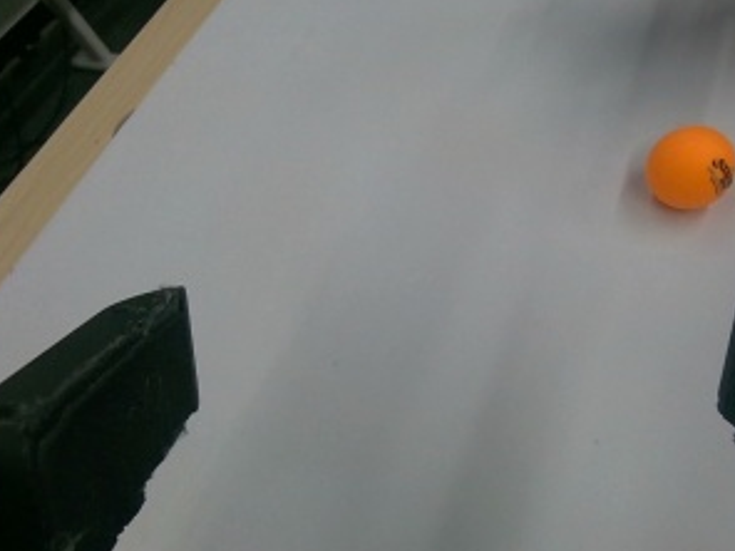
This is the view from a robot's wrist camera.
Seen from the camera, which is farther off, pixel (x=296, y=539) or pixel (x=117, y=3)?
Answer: pixel (x=117, y=3)
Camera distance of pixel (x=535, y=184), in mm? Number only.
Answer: 297
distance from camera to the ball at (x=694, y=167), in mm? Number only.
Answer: 237
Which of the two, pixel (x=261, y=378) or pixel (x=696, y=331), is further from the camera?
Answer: pixel (x=261, y=378)
